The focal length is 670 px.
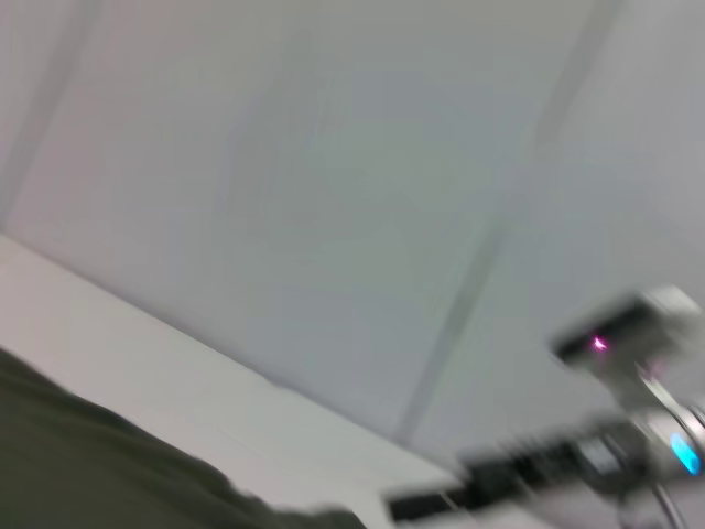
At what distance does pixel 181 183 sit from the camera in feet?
3.294

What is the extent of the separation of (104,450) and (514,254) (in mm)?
516

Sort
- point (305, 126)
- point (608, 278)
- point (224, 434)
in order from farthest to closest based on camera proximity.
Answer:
point (305, 126)
point (608, 278)
point (224, 434)

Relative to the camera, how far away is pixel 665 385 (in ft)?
2.439

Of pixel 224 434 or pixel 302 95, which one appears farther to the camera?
pixel 302 95

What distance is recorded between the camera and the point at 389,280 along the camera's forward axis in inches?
34.21

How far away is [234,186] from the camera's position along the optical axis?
971mm

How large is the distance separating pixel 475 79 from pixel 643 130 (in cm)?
20.9

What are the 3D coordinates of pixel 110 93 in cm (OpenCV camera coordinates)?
(-36.7, -27.6, 106.1)

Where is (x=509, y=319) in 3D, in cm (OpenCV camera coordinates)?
(19.8, 6.0, 80.8)

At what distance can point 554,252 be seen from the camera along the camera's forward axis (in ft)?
2.606

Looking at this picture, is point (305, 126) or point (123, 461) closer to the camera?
point (123, 461)

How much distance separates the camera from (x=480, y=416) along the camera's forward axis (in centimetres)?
81.3

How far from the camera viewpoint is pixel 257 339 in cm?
93.4

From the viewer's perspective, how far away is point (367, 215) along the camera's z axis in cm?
88.9

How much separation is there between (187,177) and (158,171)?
54 millimetres

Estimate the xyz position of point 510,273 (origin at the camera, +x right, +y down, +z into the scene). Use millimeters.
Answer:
(200, 6, 811)

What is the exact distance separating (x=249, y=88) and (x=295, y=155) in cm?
13.0

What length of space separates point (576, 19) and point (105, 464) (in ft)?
2.320

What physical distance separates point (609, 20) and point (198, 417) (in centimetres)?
64.5

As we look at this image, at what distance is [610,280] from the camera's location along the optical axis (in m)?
0.770

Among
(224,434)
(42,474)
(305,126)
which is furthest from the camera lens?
(305,126)

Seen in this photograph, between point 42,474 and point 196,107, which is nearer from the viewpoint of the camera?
point 42,474
